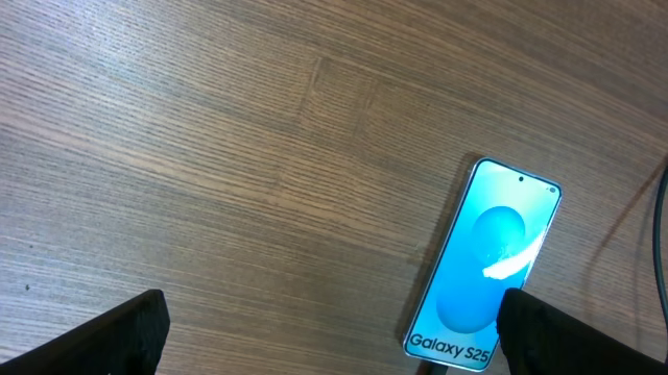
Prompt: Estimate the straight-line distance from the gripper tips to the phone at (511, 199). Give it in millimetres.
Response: About 185 millimetres

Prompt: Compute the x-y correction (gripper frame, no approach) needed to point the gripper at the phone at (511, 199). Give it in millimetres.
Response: Right 122 millimetres, then down 36 millimetres

